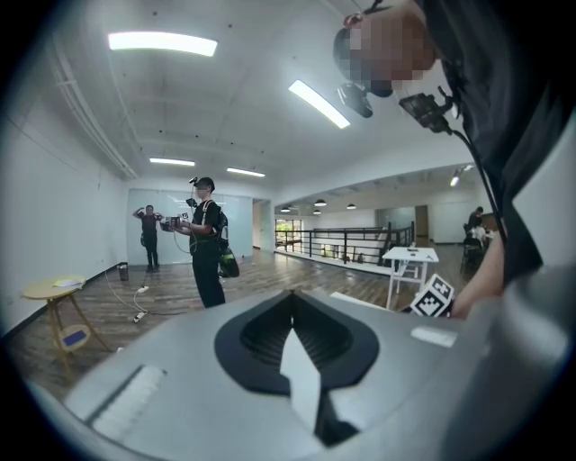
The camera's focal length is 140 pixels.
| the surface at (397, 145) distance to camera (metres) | 2.09 |
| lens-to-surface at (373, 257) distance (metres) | 3.10 |
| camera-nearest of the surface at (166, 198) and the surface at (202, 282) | surface at (202, 282) |
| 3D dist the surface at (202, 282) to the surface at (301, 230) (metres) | 4.10 |
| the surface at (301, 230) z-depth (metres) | 5.03 |
